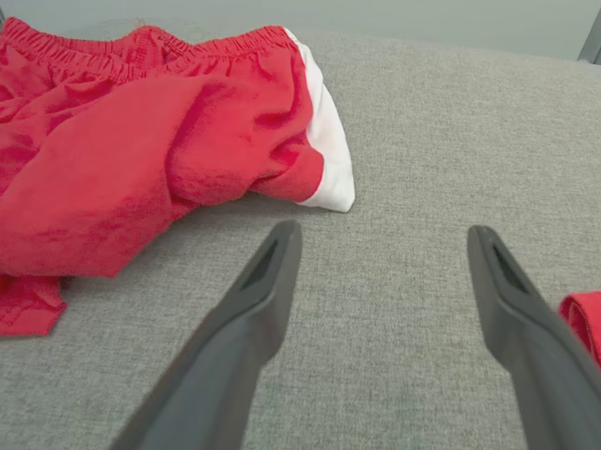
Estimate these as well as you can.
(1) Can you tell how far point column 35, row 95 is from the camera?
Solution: I'd estimate 23.9 centimeters.
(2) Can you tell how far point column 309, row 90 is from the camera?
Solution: I'd estimate 24.9 centimeters.
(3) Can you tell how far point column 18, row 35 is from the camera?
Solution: I'd estimate 26.2 centimeters.
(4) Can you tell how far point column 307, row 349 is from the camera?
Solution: I'd estimate 15.9 centimeters.
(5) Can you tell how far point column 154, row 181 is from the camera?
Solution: I'd estimate 16.1 centimeters.
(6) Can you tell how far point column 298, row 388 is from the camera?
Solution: I'd estimate 15.0 centimeters.
